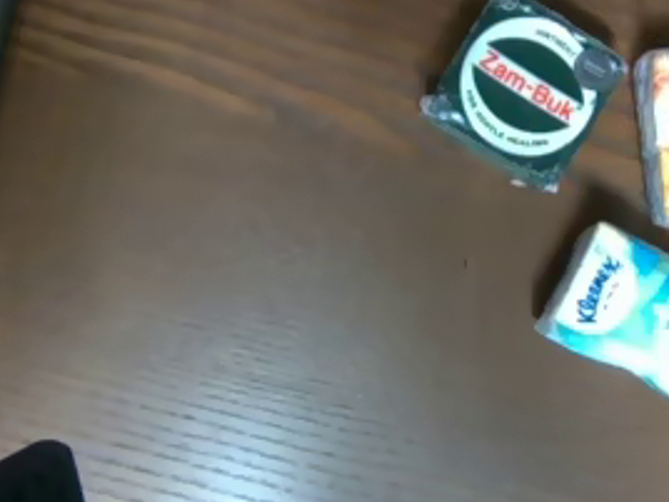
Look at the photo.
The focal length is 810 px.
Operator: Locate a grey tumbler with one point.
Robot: I don't see the grey tumbler anywhere in the frame.
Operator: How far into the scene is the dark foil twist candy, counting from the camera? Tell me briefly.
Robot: I can't find the dark foil twist candy in this picture.
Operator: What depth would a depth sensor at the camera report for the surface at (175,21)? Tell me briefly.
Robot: I'd estimate 33.8 centimeters.
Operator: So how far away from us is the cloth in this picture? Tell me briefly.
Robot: No cloth in view, so I can't say.
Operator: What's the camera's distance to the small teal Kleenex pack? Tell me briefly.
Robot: 30.8 centimeters.
